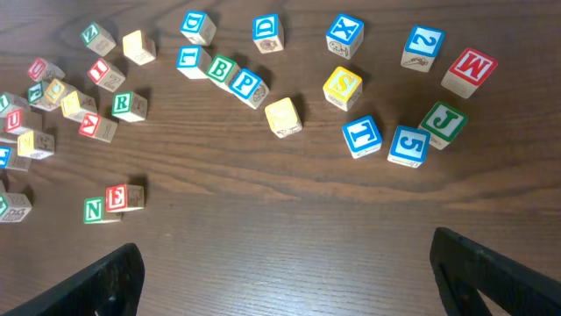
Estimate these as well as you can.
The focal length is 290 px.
> gripper has to go right for the pale-yellow-topped wooden cube located at (138, 46)? Answer yes or no.
no
> How far in front of the end effector tip, along its axis, is the blue-framed cube located at (363, 137) (cm)? No need to be exact.
19
> Moving forward 51 centimeters along where it's aimed, does the hand stay short of the pale-yellow-topped wooden cube located at (138, 46)? Answer yes or no.
no
> How far is the blue-framed cube located at (363, 137) displaced sideways from the gripper fingers (cm)? No need to be exact.
right: 8
> In the eye-in-hand camera, how far vertically is the pale-yellow-topped wooden cube located at (138, 46) from the gripper's approach line (cm)? No need to be exact.
up: 5
